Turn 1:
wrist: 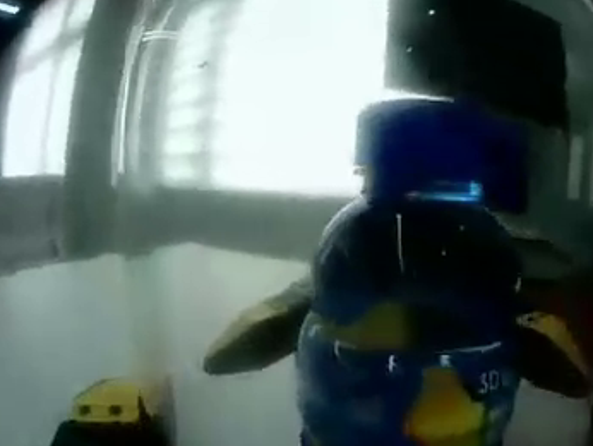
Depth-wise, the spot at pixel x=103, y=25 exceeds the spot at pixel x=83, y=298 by 4.2 feet.
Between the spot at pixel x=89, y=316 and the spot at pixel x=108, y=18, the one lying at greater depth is the spot at pixel x=108, y=18.
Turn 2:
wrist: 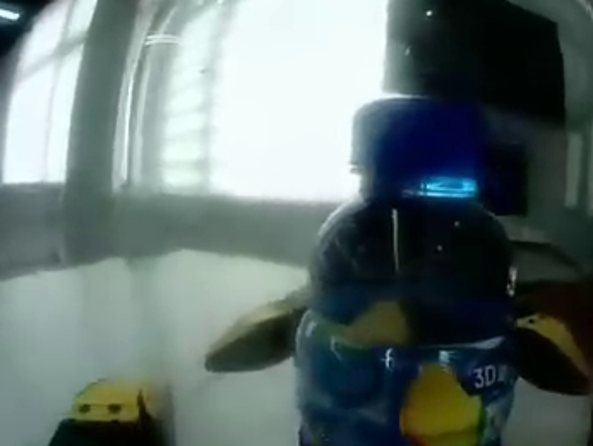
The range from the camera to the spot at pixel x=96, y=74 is 6.8 feet.
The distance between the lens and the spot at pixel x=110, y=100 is 6.5 feet.
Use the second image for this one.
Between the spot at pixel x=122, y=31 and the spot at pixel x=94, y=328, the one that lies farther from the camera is the spot at pixel x=122, y=31.
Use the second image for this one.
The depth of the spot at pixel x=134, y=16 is 6.4 feet.
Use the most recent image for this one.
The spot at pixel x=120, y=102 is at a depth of 6.4 feet.
